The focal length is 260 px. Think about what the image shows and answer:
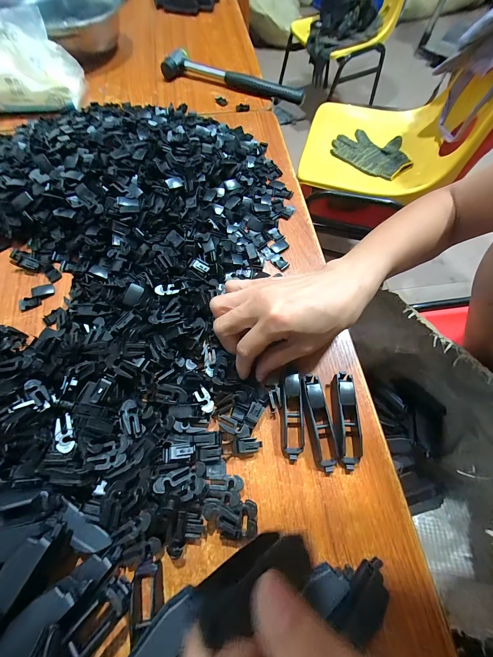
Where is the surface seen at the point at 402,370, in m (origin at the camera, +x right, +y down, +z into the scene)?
(0.227, 0.062, 0.384)

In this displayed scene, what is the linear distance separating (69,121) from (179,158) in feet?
0.511

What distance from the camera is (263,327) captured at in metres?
0.186

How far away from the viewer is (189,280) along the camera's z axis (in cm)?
25.9

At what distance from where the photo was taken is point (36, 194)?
0.933ft

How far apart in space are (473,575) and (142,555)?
30.7 cm

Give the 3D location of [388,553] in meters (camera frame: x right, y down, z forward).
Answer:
(0.103, 0.163, 0.191)

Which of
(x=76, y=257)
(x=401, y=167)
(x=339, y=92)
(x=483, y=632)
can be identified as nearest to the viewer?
(x=483, y=632)

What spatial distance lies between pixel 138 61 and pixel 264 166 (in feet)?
1.146

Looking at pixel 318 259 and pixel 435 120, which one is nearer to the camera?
pixel 318 259

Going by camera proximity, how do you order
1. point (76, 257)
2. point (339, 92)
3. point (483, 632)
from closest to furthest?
point (483, 632) → point (76, 257) → point (339, 92)

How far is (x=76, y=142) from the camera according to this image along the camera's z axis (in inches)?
12.14

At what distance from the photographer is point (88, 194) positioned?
0.910ft

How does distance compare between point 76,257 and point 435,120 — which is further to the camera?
point 435,120

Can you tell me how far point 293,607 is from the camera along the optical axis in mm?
92

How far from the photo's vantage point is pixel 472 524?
11.36 inches

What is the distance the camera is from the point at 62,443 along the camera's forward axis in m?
0.190

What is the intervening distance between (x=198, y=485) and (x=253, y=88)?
1.760ft

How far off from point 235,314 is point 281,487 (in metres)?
0.140

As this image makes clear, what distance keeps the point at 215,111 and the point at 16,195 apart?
298 mm

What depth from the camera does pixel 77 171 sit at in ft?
0.934

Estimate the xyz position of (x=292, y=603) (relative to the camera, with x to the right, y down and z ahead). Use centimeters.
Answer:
(1.6, 9.7, 9.3)

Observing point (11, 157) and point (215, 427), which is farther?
point (11, 157)
